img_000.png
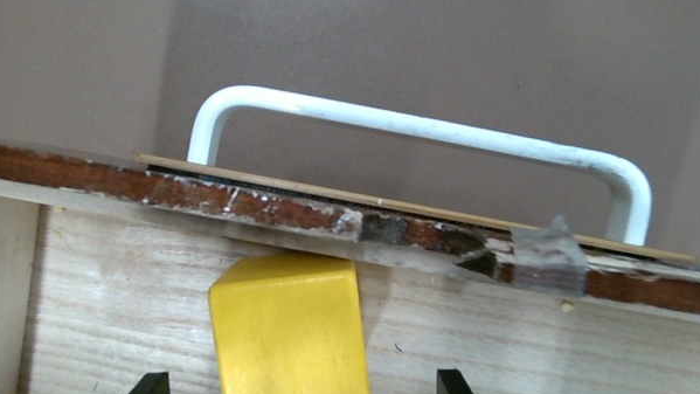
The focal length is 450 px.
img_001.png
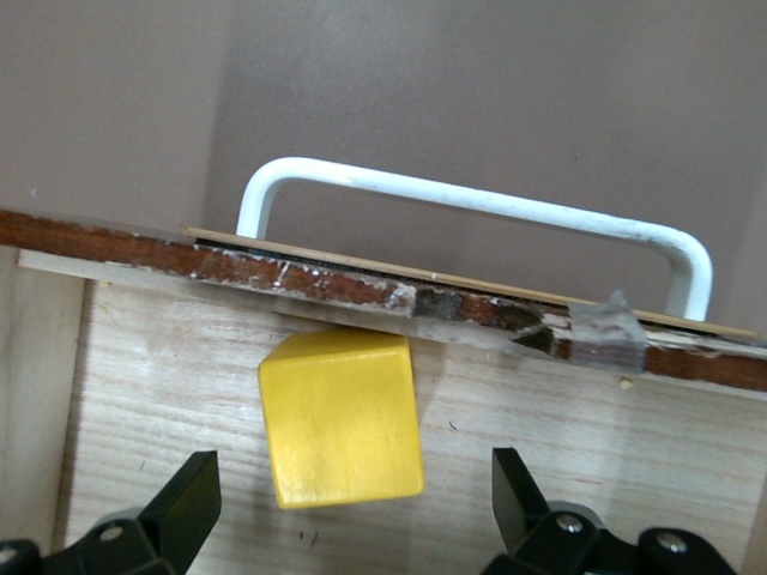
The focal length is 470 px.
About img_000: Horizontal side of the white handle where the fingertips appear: left
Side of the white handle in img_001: right.
